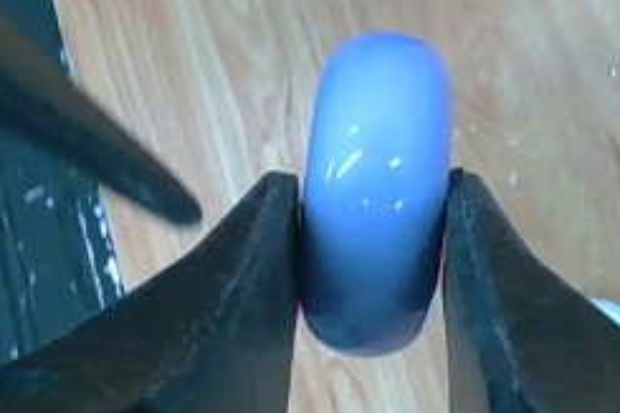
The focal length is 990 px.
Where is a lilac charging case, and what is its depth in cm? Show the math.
Location: (380, 127)
Endpoints: (356, 354), (393, 34)
Size in pixels = sqrt((393 - 356)^2 + (354 - 34)^2) = 322 px
Actual size: about 4.6 cm
Depth = focal length * actual size / size in pixels = 990 * 4.6 / 322 = 14.1 cm
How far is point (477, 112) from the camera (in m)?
0.38
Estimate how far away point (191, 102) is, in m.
0.41
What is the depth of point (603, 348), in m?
0.08
